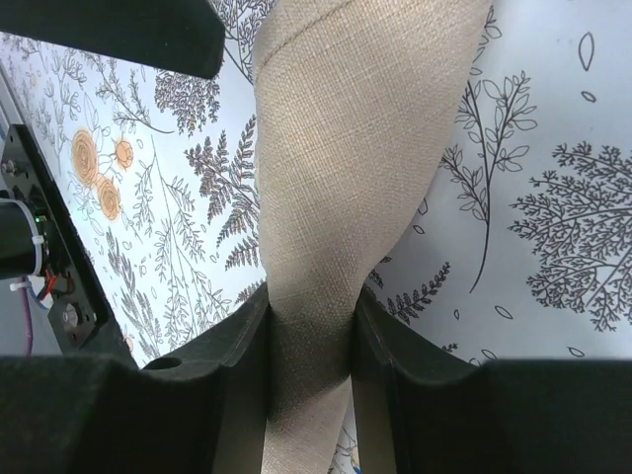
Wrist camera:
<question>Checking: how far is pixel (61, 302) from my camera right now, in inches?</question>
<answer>13.2 inches or so.</answer>
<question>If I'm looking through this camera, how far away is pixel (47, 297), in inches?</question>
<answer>14.3 inches from the camera.</answer>
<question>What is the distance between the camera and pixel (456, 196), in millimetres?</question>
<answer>Approximately 124 millimetres.</answer>
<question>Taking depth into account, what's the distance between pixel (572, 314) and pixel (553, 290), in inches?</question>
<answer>Just about 0.3 inches.</answer>
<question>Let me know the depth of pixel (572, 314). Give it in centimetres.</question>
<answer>It's roughly 11.0 centimetres from the lens.</answer>
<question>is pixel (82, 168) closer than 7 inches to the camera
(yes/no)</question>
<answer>No.</answer>
